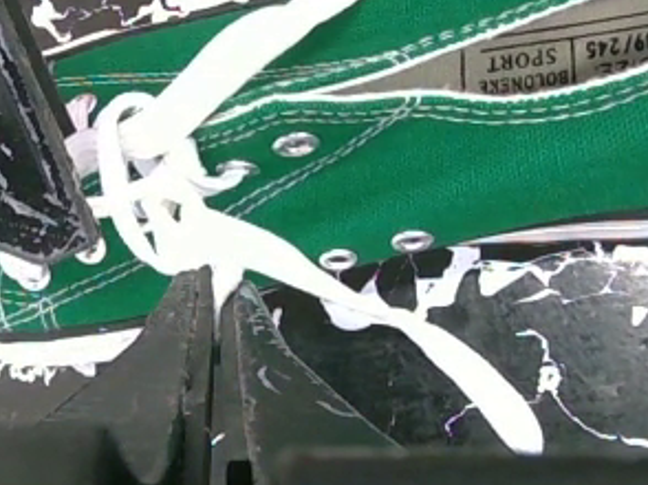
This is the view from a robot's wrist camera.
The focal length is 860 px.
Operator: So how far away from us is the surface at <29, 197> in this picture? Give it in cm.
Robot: Maybe 15.0 centimeters.
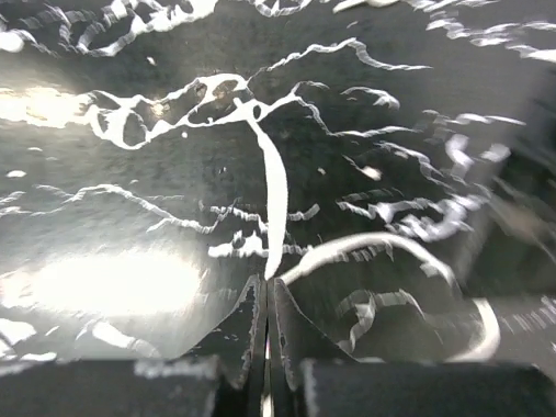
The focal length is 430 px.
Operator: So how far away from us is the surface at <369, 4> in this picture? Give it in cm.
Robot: Maybe 22.3 centimeters.
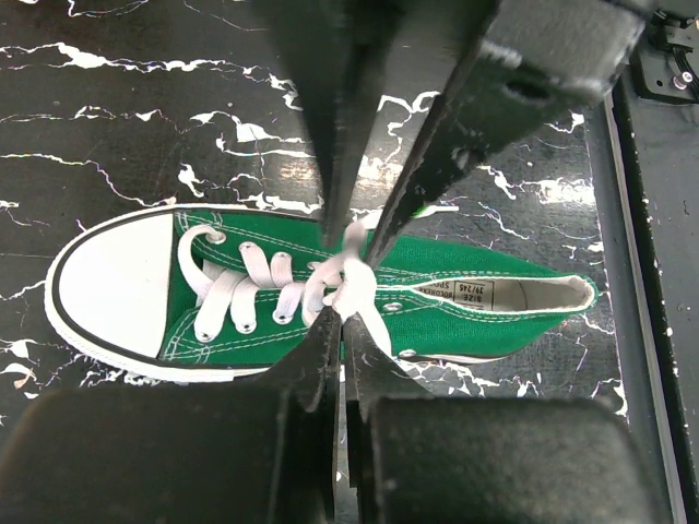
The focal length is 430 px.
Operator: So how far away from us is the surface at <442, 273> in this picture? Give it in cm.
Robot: Maybe 21.4 centimeters.
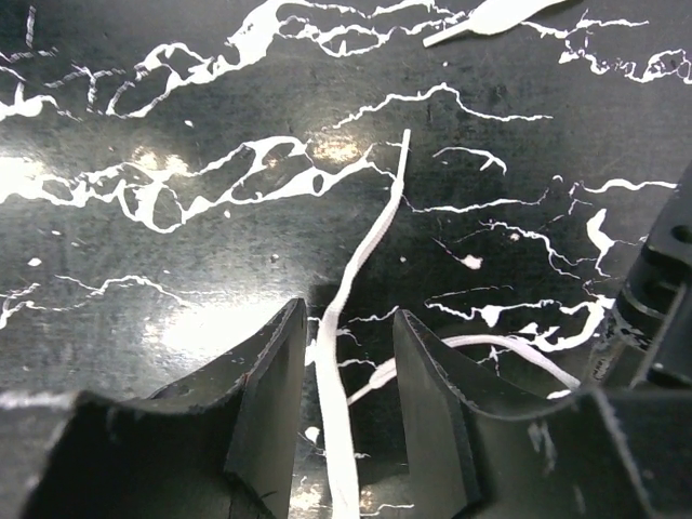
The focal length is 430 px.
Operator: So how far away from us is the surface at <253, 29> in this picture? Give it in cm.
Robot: Maybe 16.5 centimeters.
